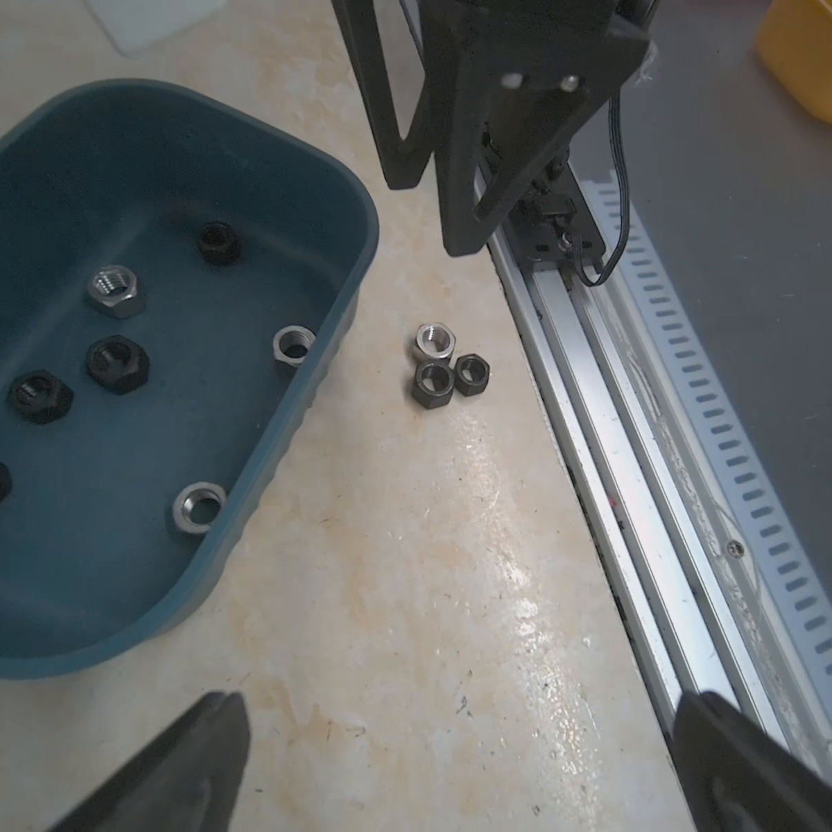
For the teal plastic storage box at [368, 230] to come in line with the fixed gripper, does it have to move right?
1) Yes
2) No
1) Yes
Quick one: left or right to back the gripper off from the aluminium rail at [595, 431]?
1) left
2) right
1) left
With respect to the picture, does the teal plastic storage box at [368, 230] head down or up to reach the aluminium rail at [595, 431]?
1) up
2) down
2) down
